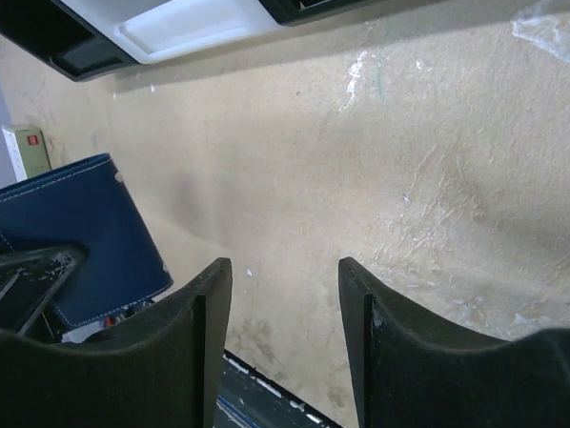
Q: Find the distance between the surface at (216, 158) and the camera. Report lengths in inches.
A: 10.5 in
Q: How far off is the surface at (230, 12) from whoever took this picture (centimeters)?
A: 16.4 cm
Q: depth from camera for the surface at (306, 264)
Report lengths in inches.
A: 9.3 in
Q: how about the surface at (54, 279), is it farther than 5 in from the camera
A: yes
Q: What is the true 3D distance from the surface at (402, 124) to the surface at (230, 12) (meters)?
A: 0.090 m
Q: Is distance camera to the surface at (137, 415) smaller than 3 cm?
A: no
